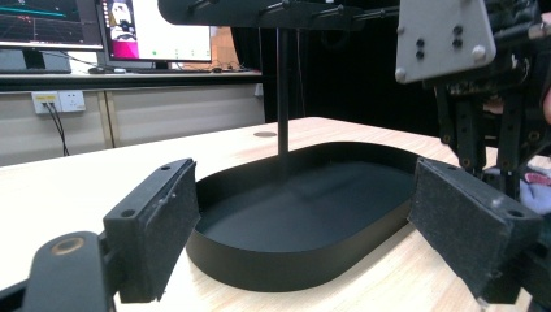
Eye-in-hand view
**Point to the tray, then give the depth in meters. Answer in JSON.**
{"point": [293, 268], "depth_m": 0.17}

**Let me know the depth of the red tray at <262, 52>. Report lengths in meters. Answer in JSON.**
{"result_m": null}

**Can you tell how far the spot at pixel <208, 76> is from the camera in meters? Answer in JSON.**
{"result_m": 1.36}

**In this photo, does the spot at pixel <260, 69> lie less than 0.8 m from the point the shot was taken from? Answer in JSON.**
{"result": false}

